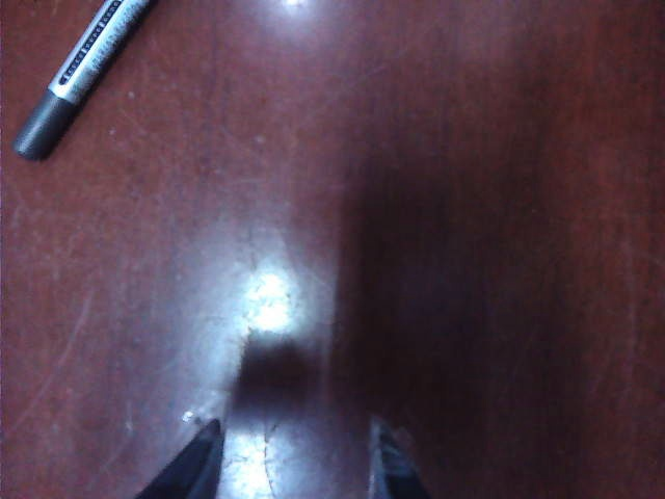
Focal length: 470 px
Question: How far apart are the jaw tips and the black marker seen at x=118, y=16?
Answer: The gap is 14.5 centimetres.

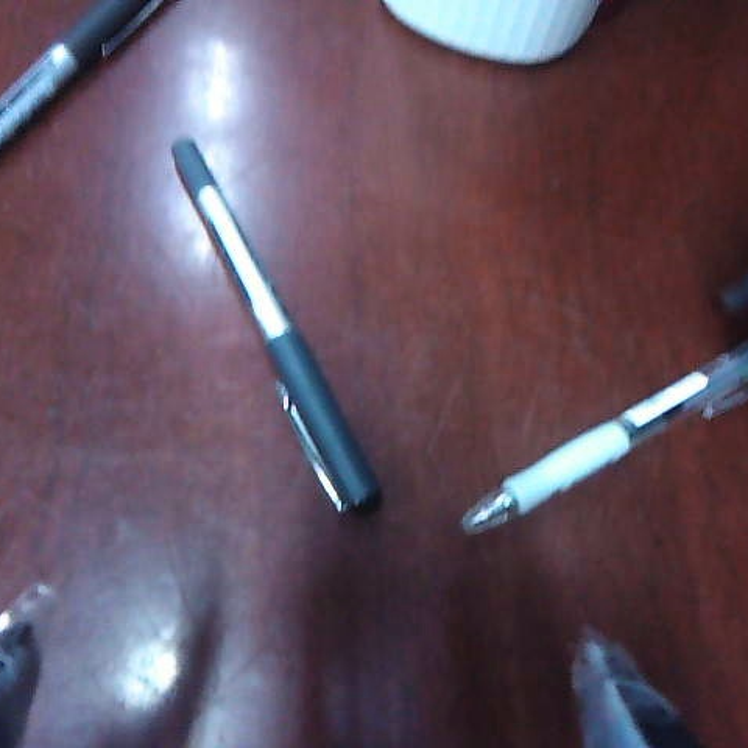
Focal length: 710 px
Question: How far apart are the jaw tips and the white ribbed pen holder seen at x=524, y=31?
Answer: The gap is 23.5 centimetres.

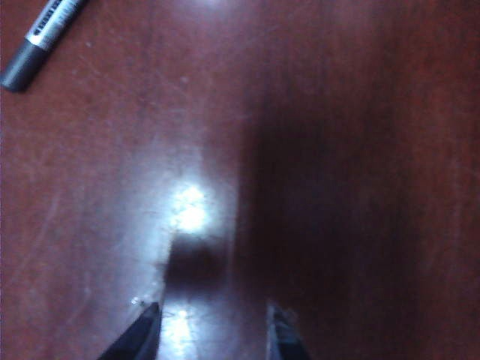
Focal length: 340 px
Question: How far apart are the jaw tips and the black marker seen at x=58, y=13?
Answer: The gap is 14.3 centimetres.

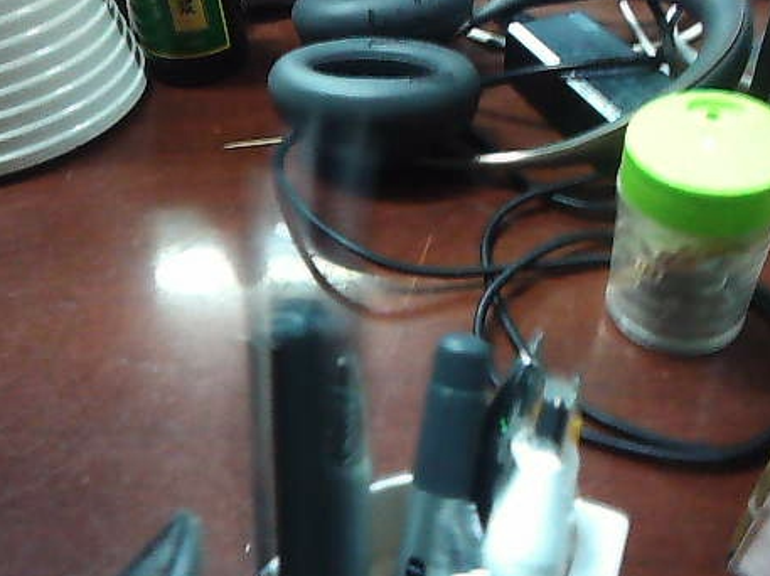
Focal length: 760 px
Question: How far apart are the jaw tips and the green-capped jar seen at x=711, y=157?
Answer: The gap is 18.2 centimetres.

